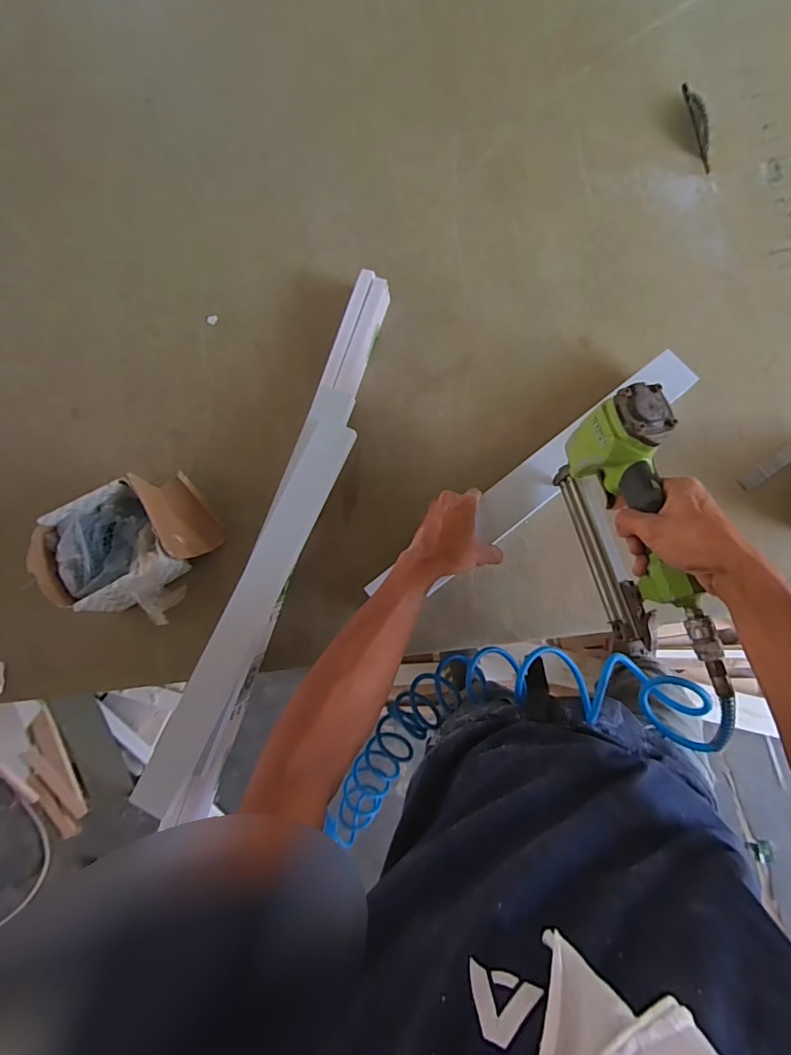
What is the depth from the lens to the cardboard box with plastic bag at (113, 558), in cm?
63.8
